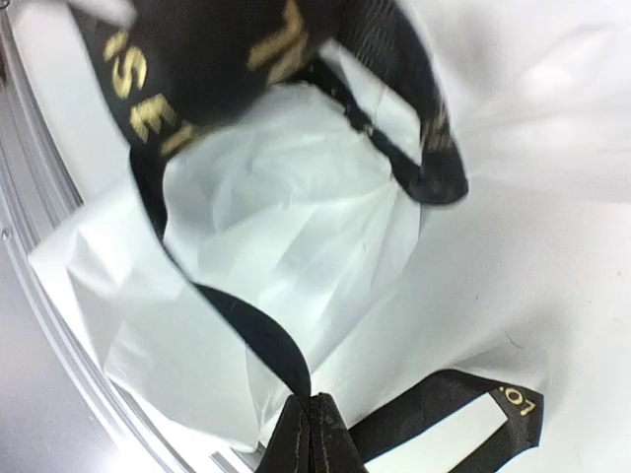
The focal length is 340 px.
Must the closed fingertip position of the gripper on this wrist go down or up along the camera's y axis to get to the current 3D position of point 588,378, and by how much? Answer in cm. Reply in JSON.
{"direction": "down", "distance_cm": 2.8}

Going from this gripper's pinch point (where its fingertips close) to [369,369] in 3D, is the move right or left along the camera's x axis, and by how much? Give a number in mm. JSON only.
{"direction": "right", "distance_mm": 29}

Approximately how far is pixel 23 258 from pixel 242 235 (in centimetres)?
22.4

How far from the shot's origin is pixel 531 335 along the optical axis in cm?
14.3

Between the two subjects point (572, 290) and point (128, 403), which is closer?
point (572, 290)

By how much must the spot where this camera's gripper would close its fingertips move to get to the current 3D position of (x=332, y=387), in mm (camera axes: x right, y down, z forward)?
(11, 28, 73)

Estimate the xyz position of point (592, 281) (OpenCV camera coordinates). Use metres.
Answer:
(0.150, 0.023, 0.135)

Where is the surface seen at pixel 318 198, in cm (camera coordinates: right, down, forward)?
(0.4, -1.3, 11.4)

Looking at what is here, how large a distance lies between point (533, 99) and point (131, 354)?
0.22 metres

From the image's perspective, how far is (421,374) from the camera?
0.16m

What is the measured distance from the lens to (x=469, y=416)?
0.15m

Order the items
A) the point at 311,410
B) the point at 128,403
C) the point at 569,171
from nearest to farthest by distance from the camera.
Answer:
the point at 311,410, the point at 569,171, the point at 128,403

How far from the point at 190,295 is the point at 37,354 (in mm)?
208

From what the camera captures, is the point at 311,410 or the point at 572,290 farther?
the point at 572,290

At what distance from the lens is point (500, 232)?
0.15 meters

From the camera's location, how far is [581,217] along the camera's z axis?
13.7cm

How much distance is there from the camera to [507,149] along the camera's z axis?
0.15 metres

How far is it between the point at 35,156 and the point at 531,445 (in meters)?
0.40

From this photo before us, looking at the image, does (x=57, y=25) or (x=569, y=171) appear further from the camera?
(x=57, y=25)

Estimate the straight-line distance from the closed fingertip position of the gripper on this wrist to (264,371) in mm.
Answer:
31

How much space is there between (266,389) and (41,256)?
0.359 ft

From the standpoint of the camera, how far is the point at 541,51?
0.14 m

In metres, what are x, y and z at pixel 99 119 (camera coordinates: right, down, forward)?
(-0.150, -0.084, 0.203)

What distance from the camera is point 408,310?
0.519 feet

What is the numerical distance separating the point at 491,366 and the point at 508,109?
13.1cm

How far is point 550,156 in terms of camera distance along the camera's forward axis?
0.14 metres

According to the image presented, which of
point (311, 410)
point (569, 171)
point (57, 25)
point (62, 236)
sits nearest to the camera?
point (311, 410)
